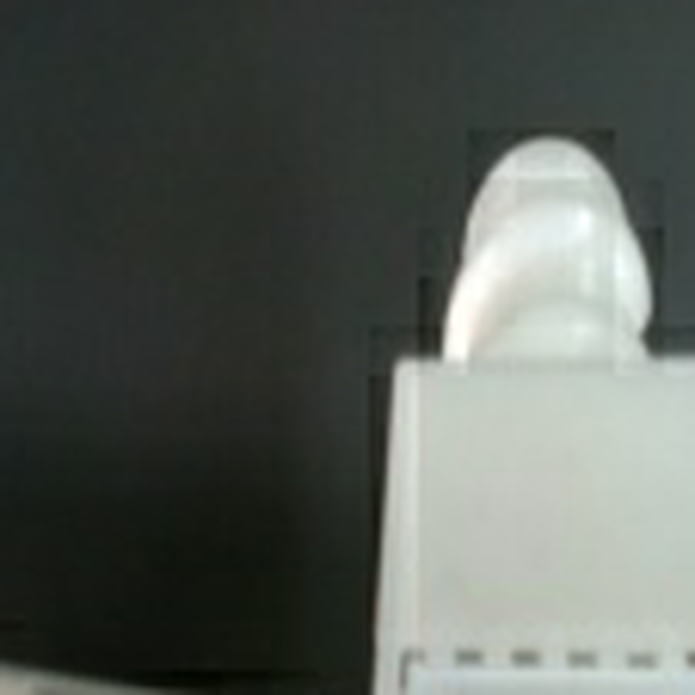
Q: Report the depth value at the point at column 76, row 335.
1) 18.3 cm 2) 4.2 cm 3) 11.2 cm 4) 6.9 cm
A: 1) 18.3 cm
Q: Depth of the point at column 562, row 15 from the viewer?
1) 76.2 cm 2) 37.3 cm 3) 8.9 cm 4) 18.3 cm
A: 4) 18.3 cm
Q: Distance, the point at column 76, row 335 to the point at column 144, row 415?
1) 1.4 cm 2) 3.1 cm
A: 1) 1.4 cm
Q: How far off is the point at column 655, row 132 from the point at column 335, row 341?
1) 32.0 cm 2) 18.8 cm 3) 6.5 cm 4) 11.0 cm
A: 3) 6.5 cm
Q: What depth does the camera see the point at column 76, row 273 at?
1) 18.3 cm 2) 4.2 cm 3) 8.8 cm 4) 2.0 cm
A: 1) 18.3 cm
